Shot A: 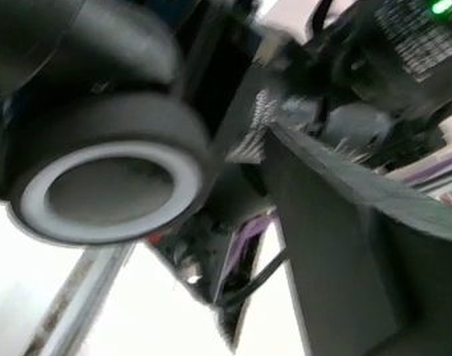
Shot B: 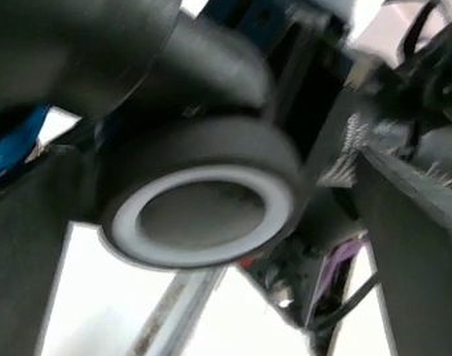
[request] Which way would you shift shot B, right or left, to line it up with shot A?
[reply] left
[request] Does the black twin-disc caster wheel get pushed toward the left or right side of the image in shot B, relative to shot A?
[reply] right
